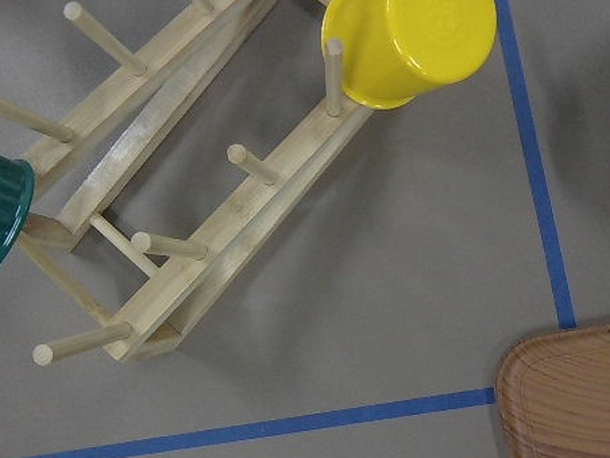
distance point (482, 18) and point (216, 289)
(Unit: mm)
Approx. 225 mm

Camera distance of point (482, 18), in mm?
Approx. 313 mm

Let me know the depth of point (222, 350). (Unit: mm)
Approx. 419 mm

Camera distance of point (537, 69), in mm?
Approx. 407 mm

Point (216, 289) closer than 200 mm to the lens?
No

depth from camera for point (284, 273)
(Unit: mm)
Approx. 418 mm

How far is point (369, 165) away from point (159, 150), in mm?
Approx. 146 mm

